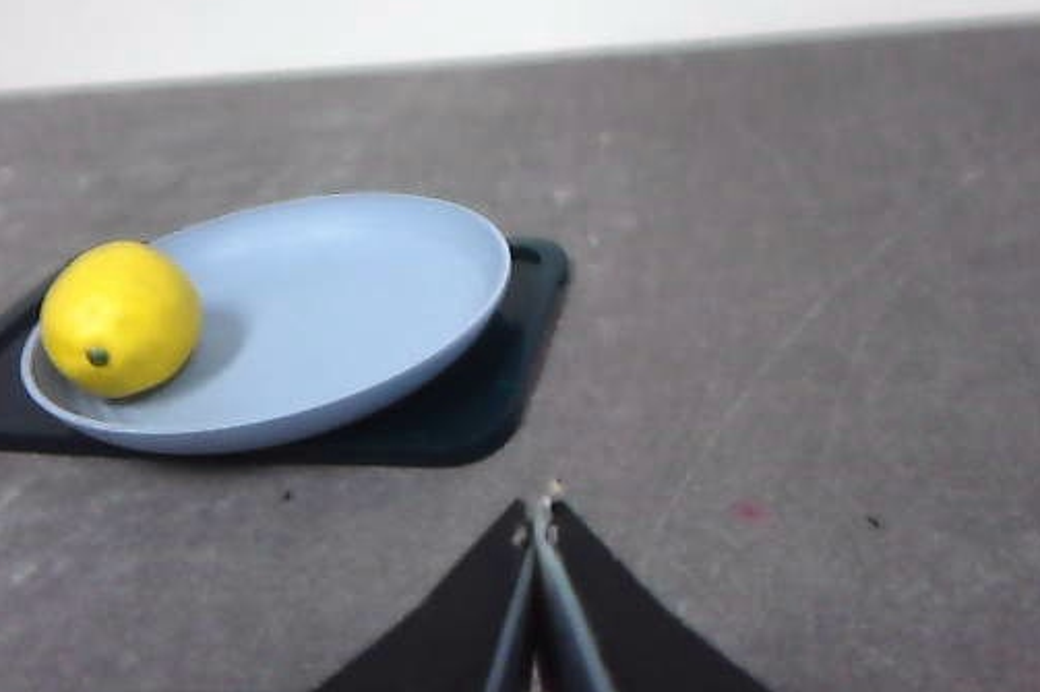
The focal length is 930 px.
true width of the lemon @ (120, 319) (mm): 61
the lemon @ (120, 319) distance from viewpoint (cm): 34.8
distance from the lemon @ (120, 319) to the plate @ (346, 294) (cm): 10.4
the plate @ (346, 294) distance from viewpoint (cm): 42.6
